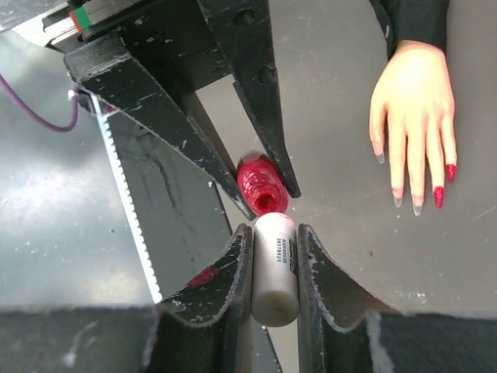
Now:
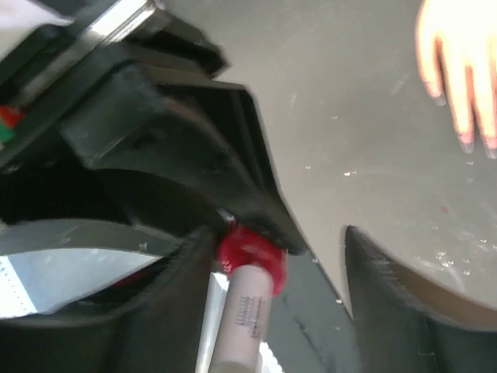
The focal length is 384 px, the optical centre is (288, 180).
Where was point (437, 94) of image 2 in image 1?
[379, 152]
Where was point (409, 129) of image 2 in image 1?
[352, 178]
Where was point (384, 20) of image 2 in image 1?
[346, 86]
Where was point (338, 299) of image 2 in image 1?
hidden
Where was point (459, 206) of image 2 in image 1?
[383, 252]
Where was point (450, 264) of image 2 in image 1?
hidden
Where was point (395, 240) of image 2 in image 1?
hidden
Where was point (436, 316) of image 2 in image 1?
on the gripper
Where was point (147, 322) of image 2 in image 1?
on the gripper
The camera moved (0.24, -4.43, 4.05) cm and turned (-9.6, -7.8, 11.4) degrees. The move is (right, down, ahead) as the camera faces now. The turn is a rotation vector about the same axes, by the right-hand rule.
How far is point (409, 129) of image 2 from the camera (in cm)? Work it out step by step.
Same point in image 1: (352, 178)
Lens distortion: small
With the camera's turn undone = (352, 178) rotated by (9.6, 7.8, -11.4) degrees = (400, 93)
Disparity in y = 93 - 129 = -36 px
Pixels from centre = 93 - 180 = -87 px
Depth = (focal length * move down - pixels from centre * move ahead) / disparity = (384 * (-4.43) - (-87) * 4.05) / (-36) = (-1701.12 - (-352.35)) / (-36) = -1348.77 / (-36) = 37.5 cm
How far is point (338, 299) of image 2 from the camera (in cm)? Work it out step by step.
Same point in image 1: hidden, so can't triangulate
Depth ~ 43.4 cm
